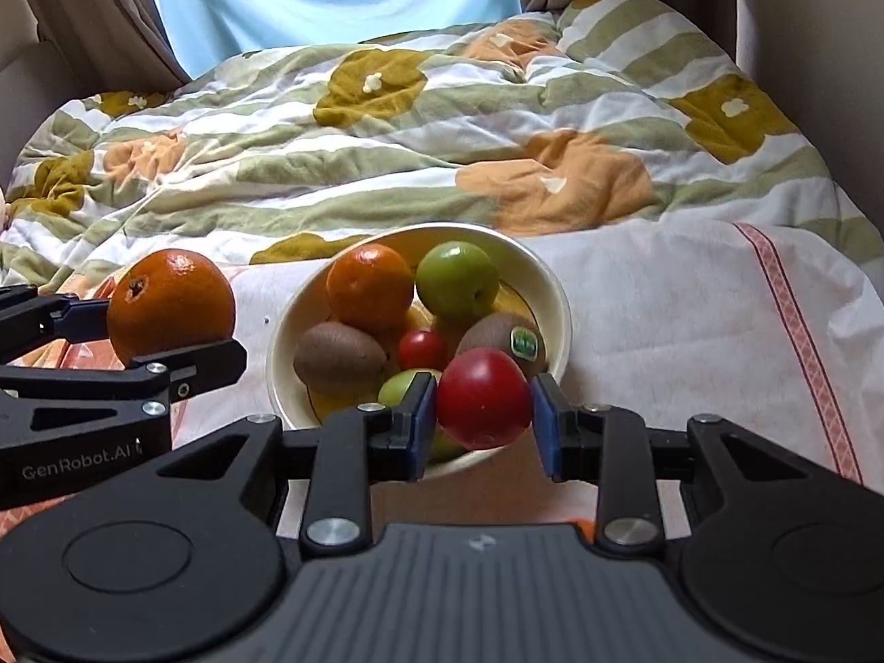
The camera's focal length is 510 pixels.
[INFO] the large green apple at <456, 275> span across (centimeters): 5
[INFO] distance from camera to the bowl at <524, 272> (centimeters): 35
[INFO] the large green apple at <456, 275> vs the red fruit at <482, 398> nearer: red fruit
